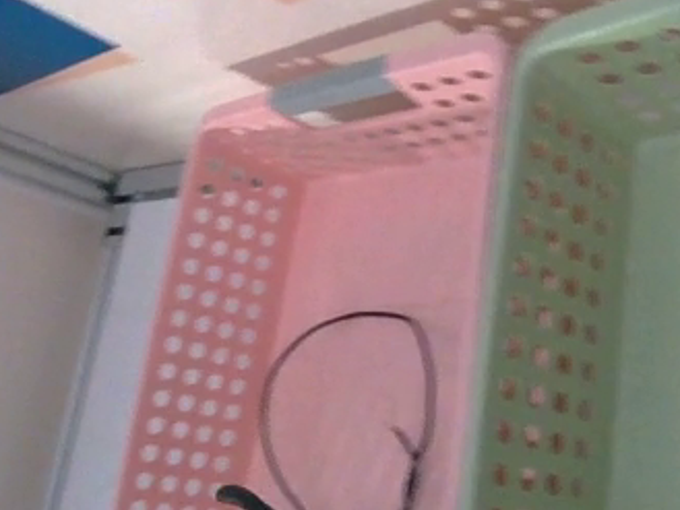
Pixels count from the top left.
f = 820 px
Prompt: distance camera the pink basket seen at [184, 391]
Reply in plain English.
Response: From the viewpoint of this photo, the pink basket seen at [184, 391] is 442 mm away.

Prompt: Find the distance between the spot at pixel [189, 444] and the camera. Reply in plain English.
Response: The range from the camera to the spot at pixel [189, 444] is 441 mm.

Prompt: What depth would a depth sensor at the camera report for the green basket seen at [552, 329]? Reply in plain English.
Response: The green basket seen at [552, 329] is at a depth of 306 mm.

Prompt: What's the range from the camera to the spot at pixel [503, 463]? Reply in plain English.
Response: The camera is separated from the spot at pixel [503, 463] by 280 mm.

